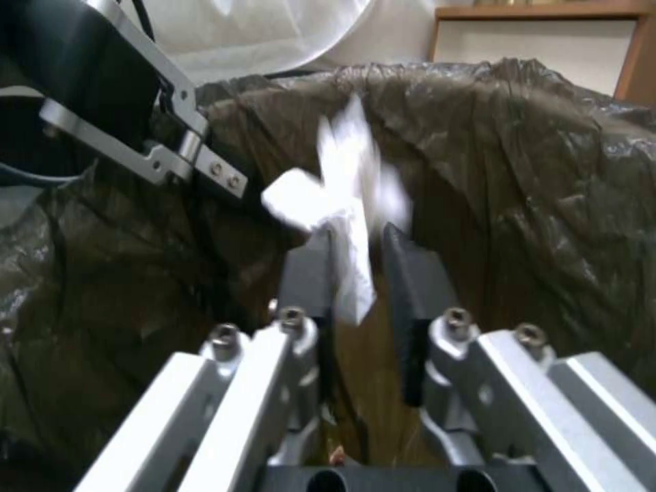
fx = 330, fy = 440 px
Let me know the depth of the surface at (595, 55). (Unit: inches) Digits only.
18.7
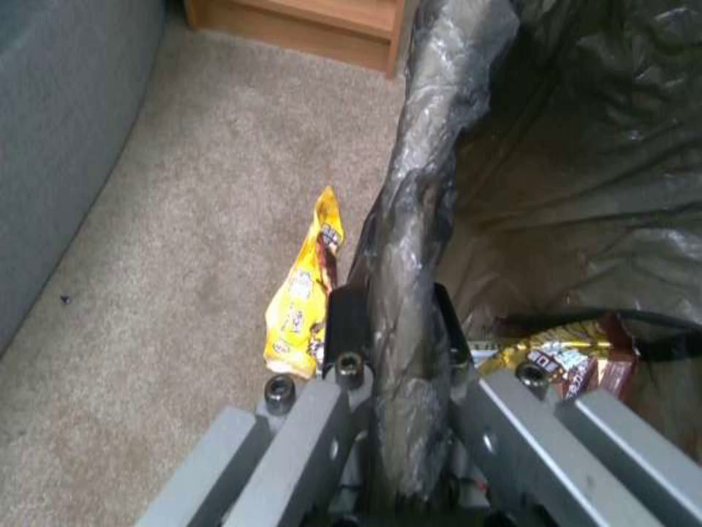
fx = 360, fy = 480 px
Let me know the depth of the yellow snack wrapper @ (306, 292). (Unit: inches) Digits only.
18.3
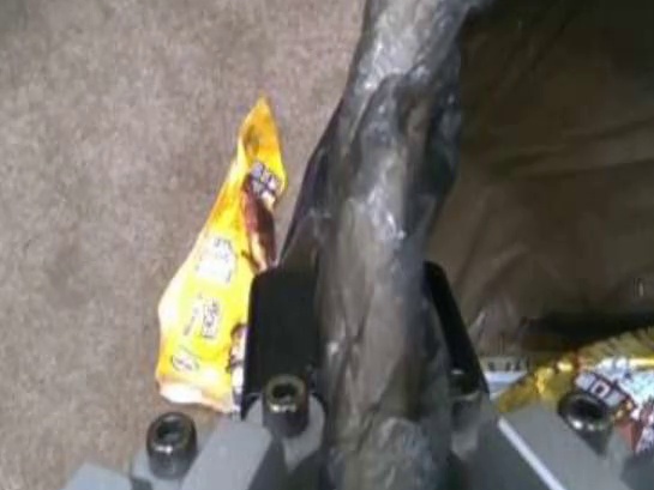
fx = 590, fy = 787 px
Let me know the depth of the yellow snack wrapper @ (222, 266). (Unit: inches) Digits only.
18.2
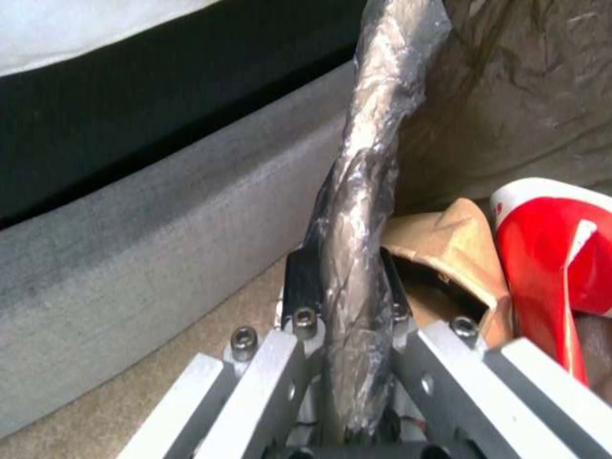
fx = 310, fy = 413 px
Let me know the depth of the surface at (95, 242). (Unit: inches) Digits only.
12.5
